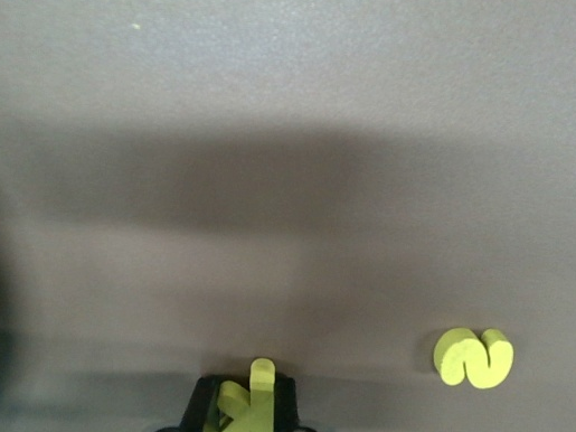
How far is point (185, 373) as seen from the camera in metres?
0.150

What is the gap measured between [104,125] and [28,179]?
2.9cm

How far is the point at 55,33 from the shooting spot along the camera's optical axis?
0.119 meters

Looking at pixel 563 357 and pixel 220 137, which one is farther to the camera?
pixel 563 357

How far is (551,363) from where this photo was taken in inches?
6.13

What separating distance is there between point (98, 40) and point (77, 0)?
0.036 ft

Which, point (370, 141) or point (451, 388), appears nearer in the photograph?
point (370, 141)

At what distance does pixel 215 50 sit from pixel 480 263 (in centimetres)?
10.6

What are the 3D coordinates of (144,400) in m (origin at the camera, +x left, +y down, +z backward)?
(0.052, 0.067, -0.152)

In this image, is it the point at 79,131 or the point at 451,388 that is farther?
the point at 451,388

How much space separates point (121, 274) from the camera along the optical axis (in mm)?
139

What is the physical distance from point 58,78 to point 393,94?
9.6cm

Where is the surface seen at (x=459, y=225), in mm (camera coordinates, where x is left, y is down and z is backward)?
(-54, 3, -140)

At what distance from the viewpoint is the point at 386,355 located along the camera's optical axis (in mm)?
152

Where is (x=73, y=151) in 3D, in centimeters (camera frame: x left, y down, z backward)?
(6.4, -1.9, -12.7)

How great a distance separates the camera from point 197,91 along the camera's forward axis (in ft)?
0.411

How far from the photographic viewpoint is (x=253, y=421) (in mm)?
145

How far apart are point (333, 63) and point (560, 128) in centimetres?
7.1

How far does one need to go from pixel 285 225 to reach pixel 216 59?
0.172 feet

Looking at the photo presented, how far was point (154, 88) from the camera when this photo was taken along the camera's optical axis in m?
0.124

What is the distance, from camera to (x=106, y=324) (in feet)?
0.469
